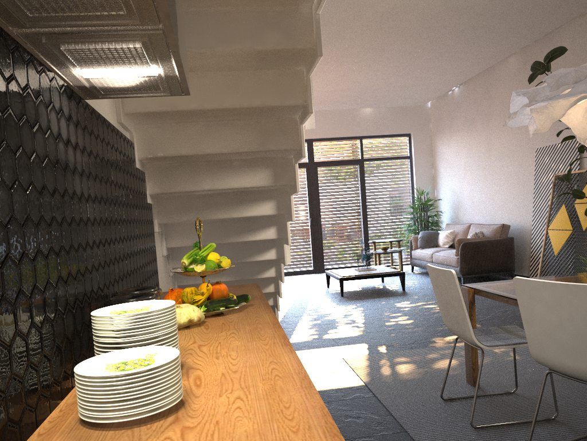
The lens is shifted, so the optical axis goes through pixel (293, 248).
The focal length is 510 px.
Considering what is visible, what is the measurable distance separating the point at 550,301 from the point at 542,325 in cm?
16

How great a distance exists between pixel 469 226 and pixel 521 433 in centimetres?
677

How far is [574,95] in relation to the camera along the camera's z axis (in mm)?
2471

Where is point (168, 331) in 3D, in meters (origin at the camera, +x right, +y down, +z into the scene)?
(-0.33, 0.22, 1.34)

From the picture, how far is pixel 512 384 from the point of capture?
3533 mm

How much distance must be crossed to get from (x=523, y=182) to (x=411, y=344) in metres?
4.48

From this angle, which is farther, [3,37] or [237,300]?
[237,300]

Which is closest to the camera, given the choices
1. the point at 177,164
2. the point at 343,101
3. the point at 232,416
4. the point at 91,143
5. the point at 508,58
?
the point at 232,416

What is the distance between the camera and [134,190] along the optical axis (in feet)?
8.16

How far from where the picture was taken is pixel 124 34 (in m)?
1.12

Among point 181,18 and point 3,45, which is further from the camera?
point 181,18

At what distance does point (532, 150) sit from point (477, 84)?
6.80 feet

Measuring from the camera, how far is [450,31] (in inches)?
249

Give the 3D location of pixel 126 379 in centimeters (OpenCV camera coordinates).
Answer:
(-34, 27, 104)

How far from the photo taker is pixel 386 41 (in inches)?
256

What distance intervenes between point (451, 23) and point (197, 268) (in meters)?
5.27

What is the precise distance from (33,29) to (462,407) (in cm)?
304

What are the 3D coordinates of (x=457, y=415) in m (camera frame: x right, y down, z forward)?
(1.00, 1.01, 3.08)

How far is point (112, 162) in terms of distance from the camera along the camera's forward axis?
6.62 ft

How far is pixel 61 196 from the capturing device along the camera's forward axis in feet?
4.39

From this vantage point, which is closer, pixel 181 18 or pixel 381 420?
pixel 181 18

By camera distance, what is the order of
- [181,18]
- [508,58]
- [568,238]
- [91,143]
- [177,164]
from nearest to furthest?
1. [181,18]
2. [91,143]
3. [177,164]
4. [568,238]
5. [508,58]

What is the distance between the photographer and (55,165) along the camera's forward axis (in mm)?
1307
